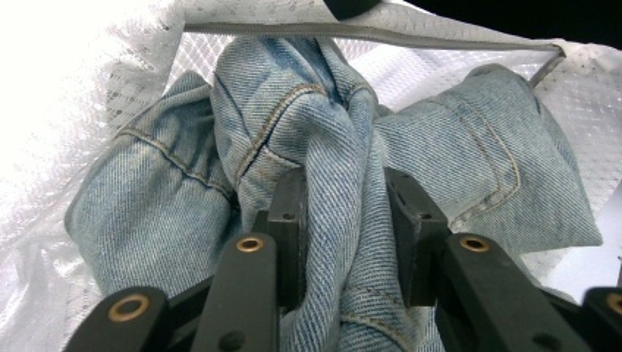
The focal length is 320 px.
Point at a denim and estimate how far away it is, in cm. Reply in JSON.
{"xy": [178, 187], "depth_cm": 10.0}
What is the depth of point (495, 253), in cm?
6.5
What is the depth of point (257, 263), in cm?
6.3
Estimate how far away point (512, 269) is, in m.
0.060
